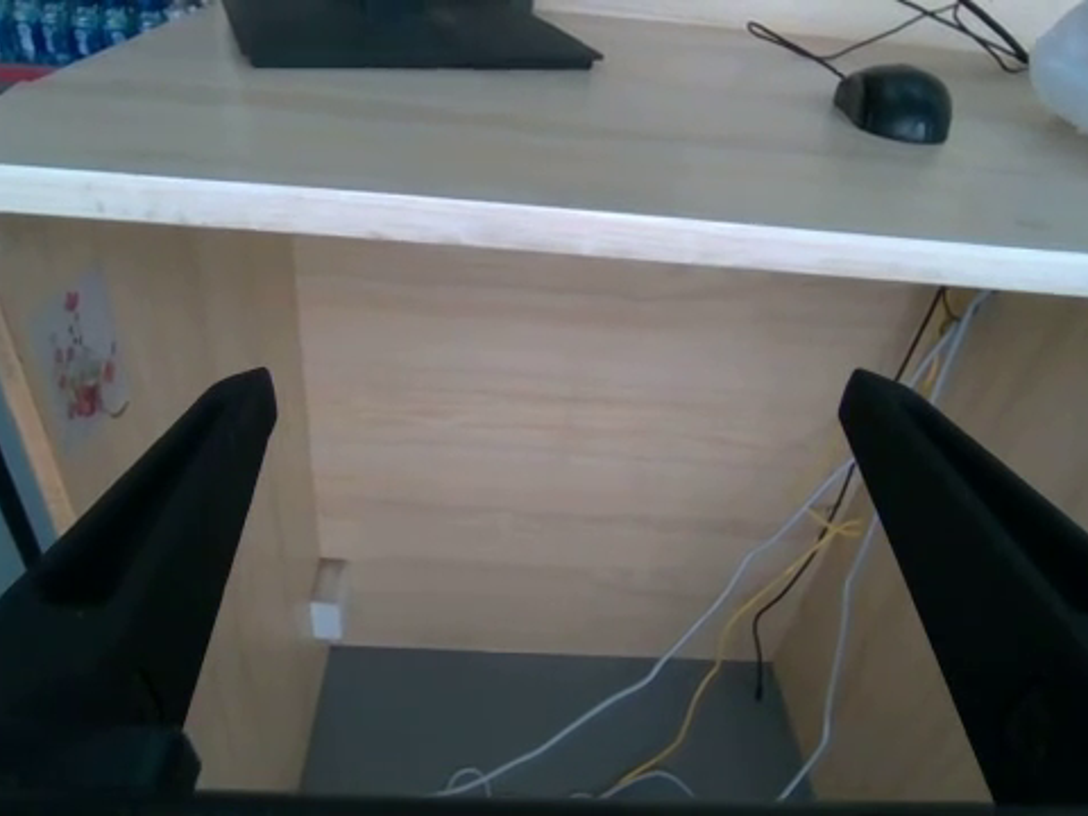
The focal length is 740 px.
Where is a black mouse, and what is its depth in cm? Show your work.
Location: (896, 100)
Edge pixels: (838, 90), (951, 113)
Apparent size = sqrt((951 - 838)^2 + (113 - 90)^2) = 115 px
Actual size ≈ 6.5 cm
Distance = focal length * actual size / apparent size = 740 * 6.5 / 115 = 41.8 cm
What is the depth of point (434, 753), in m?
1.079
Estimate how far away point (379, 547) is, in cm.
105.2
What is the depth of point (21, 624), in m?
0.076
